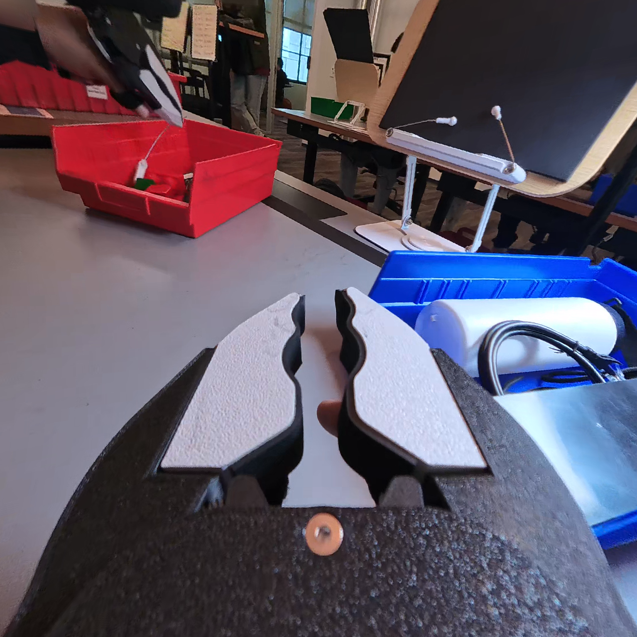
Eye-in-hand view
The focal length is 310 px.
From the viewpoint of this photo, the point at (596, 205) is 101.3 cm away.
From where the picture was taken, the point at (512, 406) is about 19.8 cm away.
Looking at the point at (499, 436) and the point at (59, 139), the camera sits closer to the point at (499, 436).
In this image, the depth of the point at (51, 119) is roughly 64.5 cm.
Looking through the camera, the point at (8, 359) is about 24.1 cm away.
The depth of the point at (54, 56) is 35.2 cm.
